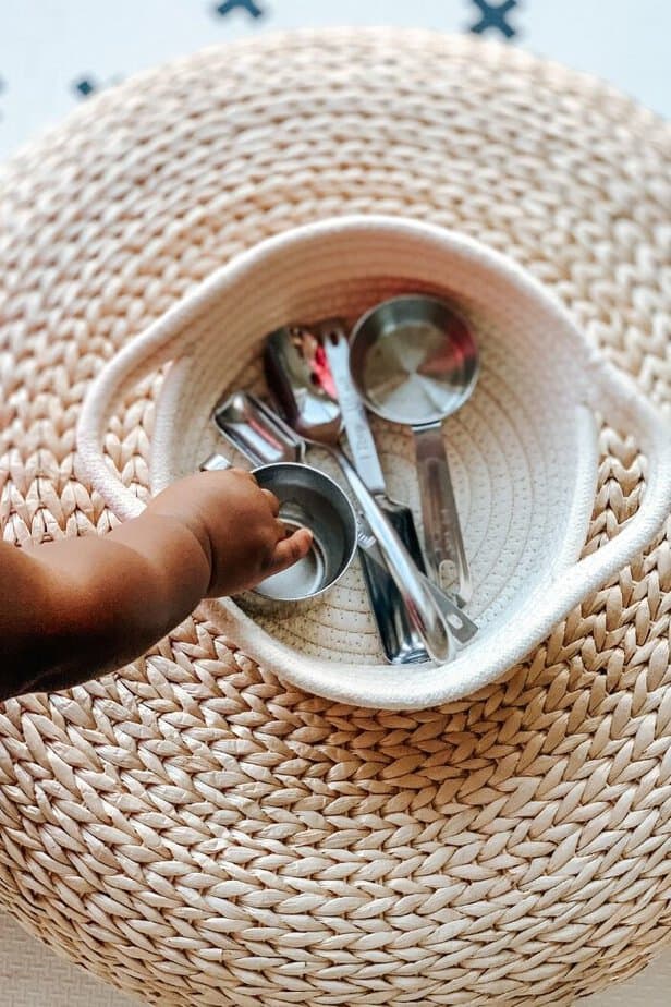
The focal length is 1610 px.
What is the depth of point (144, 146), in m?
0.716
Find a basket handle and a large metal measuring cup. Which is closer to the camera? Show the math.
Basket handle: pixel (105, 403), depth: about 64.2 cm
Large metal measuring cup: pixel (422, 397), depth: about 72.9 cm
Comparison: 64.2 < 72.9
Closer to the camera: basket handle
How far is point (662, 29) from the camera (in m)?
0.886
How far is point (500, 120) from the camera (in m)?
0.723
